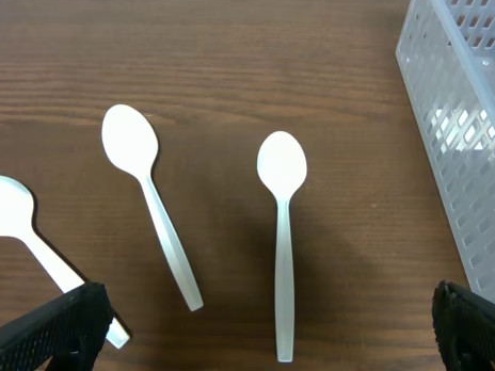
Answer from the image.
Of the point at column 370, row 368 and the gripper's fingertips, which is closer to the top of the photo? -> the gripper's fingertips
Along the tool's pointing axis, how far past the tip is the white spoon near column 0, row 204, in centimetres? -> approx. 13.2 centimetres
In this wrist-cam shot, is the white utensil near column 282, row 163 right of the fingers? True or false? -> true
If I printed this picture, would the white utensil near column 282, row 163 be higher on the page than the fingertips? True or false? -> true
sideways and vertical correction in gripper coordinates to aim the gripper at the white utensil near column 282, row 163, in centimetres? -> right by 1.2 centimetres, down by 3.3 centimetres
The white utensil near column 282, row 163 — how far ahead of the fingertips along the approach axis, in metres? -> approx. 0.171 metres
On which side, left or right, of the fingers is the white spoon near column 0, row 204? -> left
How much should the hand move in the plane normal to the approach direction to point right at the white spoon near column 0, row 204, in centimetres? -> left by 18.2 centimetres, down by 4.6 centimetres
